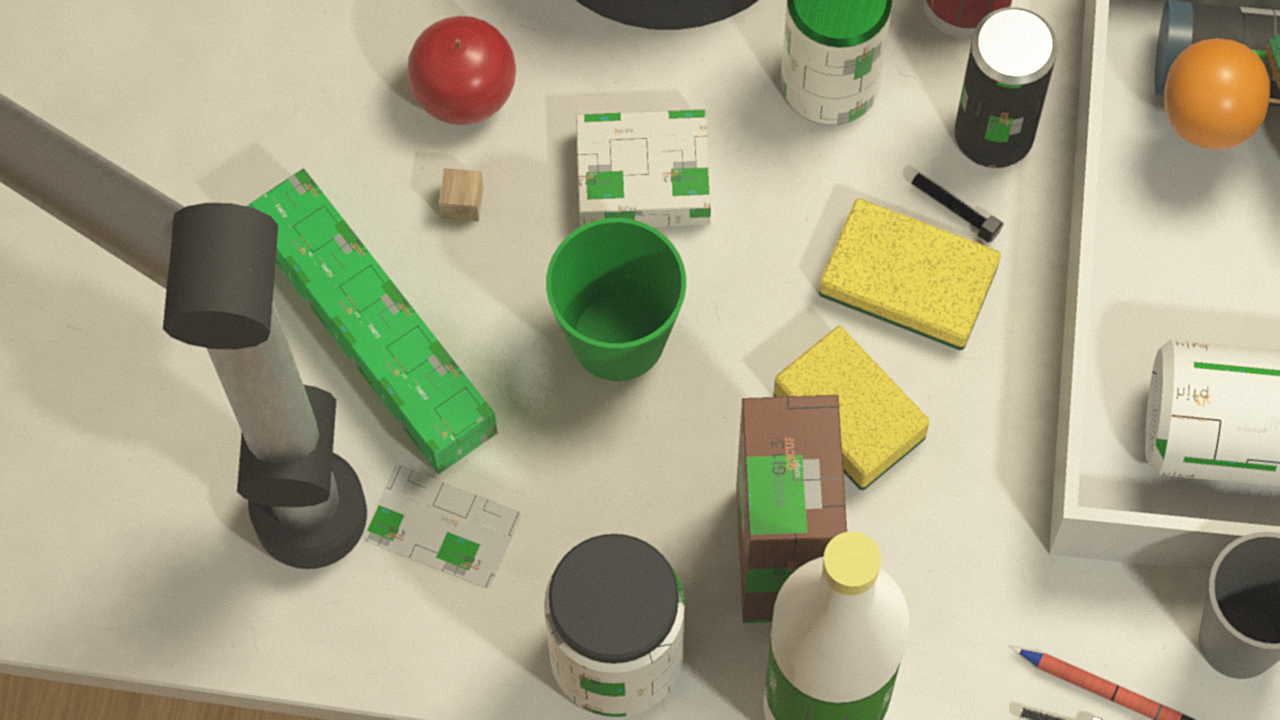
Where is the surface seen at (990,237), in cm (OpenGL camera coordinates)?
(22.6, 7.9, -202.9)

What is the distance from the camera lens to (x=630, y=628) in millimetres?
1816

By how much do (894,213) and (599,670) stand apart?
385 millimetres

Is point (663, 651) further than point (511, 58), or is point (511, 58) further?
point (511, 58)

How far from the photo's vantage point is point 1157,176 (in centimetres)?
205.3

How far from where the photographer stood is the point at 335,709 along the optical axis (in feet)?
6.35

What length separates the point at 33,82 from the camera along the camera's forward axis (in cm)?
208.7

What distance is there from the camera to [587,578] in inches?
71.92

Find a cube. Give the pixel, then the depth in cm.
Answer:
[461,194], 202.9 cm

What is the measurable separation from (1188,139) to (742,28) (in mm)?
310

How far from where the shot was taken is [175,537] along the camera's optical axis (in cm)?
197.4

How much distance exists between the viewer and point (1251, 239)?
203.7cm

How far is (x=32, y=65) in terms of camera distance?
6.862 feet

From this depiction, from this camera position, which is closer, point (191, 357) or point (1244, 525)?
point (1244, 525)

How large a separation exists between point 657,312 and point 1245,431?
37.9 cm

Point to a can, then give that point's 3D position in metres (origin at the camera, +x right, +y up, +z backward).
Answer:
(1005, 87), at (0.226, 0.168, -1.943)

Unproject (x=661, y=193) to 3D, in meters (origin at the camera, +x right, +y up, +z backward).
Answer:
(0.014, 0.107, -2.023)

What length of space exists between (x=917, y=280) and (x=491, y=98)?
0.30m
